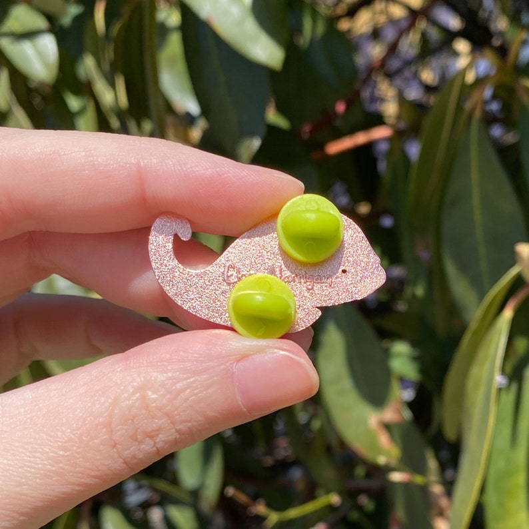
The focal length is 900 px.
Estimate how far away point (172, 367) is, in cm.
14.9
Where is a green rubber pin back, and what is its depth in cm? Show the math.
Pixel: (262, 306)
Opposite edges: (228, 300), (295, 313)
Size in the image = sqrt((295 - 228)^2 + (313 - 300)^2) = 68 px
Real size ≈ 1.1 cm
Distance from the camera = focal length * real size / size in the image = 900 * 1.1 / 68 = 14.6 cm
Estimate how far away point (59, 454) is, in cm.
14.8
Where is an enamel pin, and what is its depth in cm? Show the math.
Pixel: (272, 268)
Opposite edges: (158, 280), (378, 258)
Size in the image = sqrt((378 - 158)^2 + (280 - 258)^2) = 221 px
Real size ≈ 3.8 cm
Distance from the camera = focal length * real size / size in the image = 900 * 3.8 / 221 = 15.5 cm
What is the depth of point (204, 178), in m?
0.164
